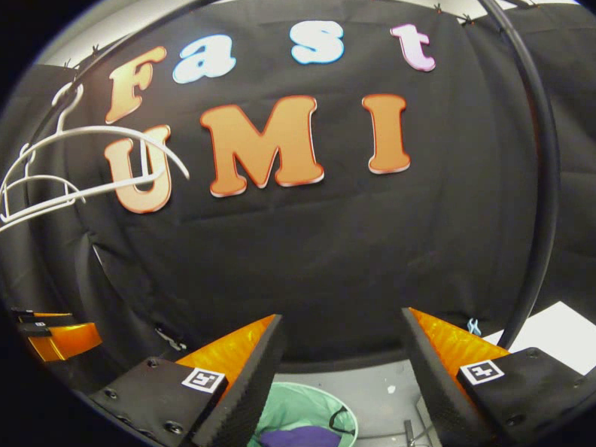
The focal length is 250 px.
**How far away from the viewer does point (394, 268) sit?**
about 84.9 centimetres

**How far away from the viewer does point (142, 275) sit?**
about 83.1 centimetres

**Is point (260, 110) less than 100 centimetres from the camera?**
yes

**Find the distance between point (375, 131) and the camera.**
about 71.3 centimetres

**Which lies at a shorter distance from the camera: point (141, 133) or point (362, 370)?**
point (141, 133)

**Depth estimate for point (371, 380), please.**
about 104.4 centimetres

